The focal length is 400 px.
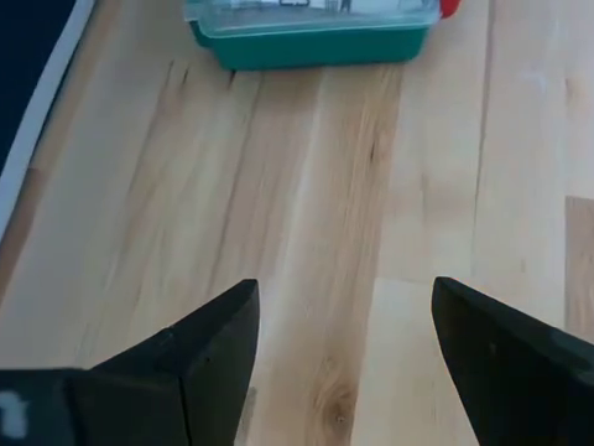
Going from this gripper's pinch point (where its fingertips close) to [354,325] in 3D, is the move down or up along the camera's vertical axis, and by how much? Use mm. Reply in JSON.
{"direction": "down", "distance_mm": 26}

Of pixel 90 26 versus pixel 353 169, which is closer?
pixel 353 169

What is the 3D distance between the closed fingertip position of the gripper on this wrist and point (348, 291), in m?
0.079

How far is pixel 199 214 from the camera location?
0.204 metres

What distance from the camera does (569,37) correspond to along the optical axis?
218 mm

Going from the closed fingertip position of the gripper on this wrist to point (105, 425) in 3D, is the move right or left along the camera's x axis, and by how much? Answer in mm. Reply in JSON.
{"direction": "left", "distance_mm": 34}

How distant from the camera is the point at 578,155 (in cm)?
19.7

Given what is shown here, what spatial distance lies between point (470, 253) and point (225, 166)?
13.0cm

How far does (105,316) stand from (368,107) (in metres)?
0.169

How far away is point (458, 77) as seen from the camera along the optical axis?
8.51 inches

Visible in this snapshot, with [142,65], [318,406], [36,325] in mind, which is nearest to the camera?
[318,406]

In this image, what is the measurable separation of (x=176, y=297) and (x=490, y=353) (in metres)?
0.150

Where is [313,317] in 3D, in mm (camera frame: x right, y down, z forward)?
(8, 44, 184)

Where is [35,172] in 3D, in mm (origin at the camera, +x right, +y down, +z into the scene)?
(-139, -27, 218)

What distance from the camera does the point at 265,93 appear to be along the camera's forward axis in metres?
0.223

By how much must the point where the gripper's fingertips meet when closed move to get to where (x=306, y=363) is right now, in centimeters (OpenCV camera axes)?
(-1.0, 4.3, 7.0)

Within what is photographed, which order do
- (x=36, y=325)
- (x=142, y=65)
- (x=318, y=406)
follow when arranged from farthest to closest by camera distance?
(x=142, y=65) → (x=36, y=325) → (x=318, y=406)

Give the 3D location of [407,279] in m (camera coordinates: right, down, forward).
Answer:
(0.052, 0.026, 0.186)

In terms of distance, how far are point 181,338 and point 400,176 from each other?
0.511 feet

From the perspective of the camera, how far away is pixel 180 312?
0.623ft

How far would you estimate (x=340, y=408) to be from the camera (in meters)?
0.172

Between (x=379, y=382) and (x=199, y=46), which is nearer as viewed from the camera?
(x=379, y=382)

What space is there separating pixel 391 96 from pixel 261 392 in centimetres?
16.3

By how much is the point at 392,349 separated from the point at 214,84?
0.168m

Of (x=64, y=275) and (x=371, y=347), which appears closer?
(x=371, y=347)

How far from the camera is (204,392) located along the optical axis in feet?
0.221

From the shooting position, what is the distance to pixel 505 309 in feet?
0.270
